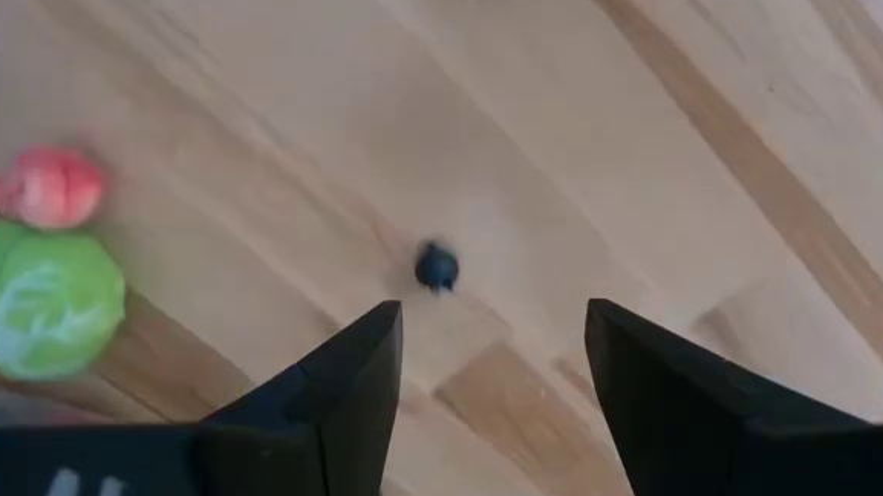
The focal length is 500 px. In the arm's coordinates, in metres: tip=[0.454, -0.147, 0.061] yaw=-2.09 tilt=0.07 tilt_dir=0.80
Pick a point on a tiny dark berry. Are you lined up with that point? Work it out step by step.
Tiny dark berry: at (436, 267)
Where the gripper would land: (496, 231)
Offset right in the image ≈ -0.020 m
Offset up in the image ≈ -0.011 m
Image right, in the arm's axes = (cos(yaw), sin(yaw)) = (cos(-2.09), sin(-2.09)) = (-0.496, -0.868)
Image up, in the arm's axes = (-sin(yaw), cos(yaw)) = (0.868, -0.496)
Move = offset right * image right + offset up * image up = -0.020 * (-0.496, -0.868) + (-0.011) * (0.868, -0.496) = (0.000, 0.023) m
Target = tip + move = (0.454, -0.147) + (0.000, 0.023) = (0.454, -0.124) m
Length of the move = sqrt(0.000^2 + 0.023^2) = 0.023 m
Lined up (within 0.02 m)? 0.023 >= 0.02, so no
